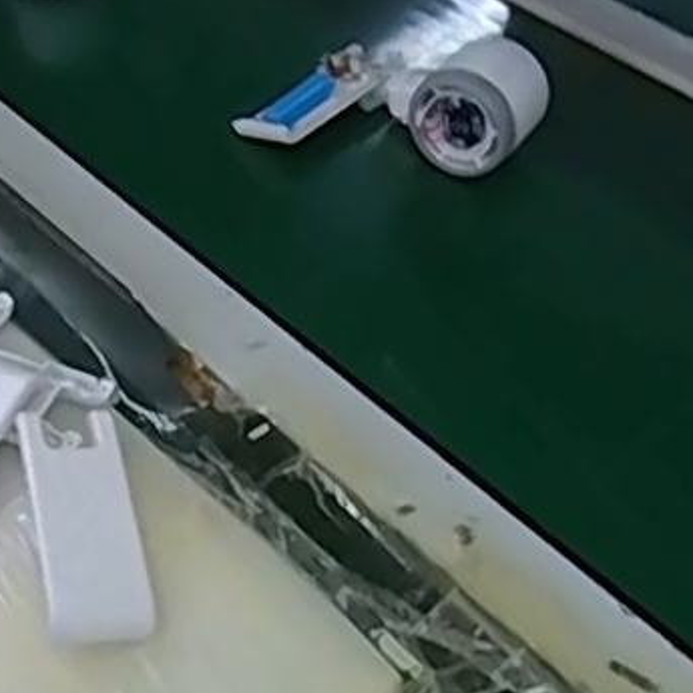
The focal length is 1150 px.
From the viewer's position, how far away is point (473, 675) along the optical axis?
1.403 feet

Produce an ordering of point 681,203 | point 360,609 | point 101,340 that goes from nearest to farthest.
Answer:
point 360,609, point 101,340, point 681,203

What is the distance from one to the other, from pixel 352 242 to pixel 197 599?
262 millimetres

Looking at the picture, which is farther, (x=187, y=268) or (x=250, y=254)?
(x=250, y=254)

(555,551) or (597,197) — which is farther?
(597,197)

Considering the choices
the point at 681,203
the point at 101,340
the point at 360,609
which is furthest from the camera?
the point at 681,203

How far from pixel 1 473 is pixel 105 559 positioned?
67mm

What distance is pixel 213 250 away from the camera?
0.653m

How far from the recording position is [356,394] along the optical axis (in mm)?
511

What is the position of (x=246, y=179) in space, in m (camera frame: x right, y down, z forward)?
(-0.057, -0.094, 0.652)

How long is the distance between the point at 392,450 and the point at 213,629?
11.7 cm

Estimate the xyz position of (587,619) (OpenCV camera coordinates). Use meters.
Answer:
(0.091, 0.104, 0.447)

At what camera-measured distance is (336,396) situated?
51.1 centimetres

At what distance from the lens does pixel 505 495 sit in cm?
48.7

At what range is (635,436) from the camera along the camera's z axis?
515 mm

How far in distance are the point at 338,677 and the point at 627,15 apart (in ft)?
1.625

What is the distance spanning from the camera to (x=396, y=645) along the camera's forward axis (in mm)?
428

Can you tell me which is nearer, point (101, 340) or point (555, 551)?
point (555, 551)

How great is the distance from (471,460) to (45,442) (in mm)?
179

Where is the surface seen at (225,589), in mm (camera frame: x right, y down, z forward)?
(-46, 92, 433)

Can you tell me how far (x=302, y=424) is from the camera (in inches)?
19.65

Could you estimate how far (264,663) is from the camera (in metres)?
0.413
